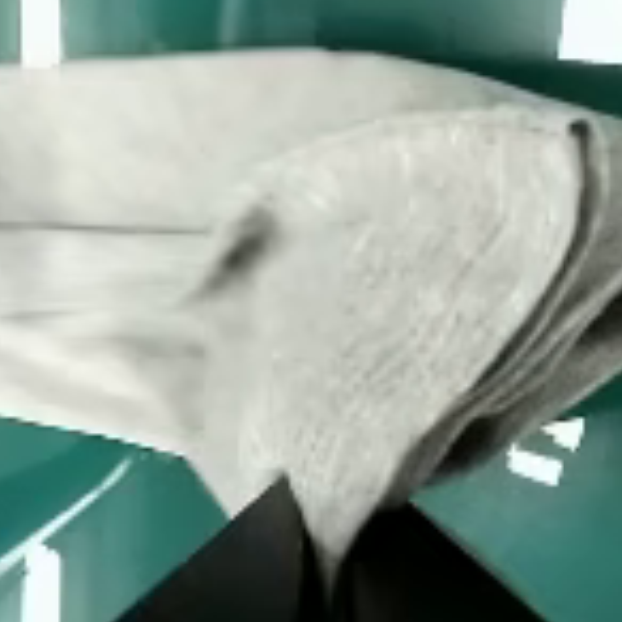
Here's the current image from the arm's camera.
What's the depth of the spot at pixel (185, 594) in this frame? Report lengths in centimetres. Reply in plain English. Estimated at 11.4 centimetres.
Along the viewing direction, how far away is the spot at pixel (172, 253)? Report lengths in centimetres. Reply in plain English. Looks like 28.1 centimetres.
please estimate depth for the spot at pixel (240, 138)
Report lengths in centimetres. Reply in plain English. Roughly 26.6 centimetres from the viewpoint.
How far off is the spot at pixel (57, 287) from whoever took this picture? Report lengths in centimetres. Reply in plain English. Approximately 29.9 centimetres.
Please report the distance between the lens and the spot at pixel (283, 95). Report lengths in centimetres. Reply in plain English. I'd say 25.8 centimetres.
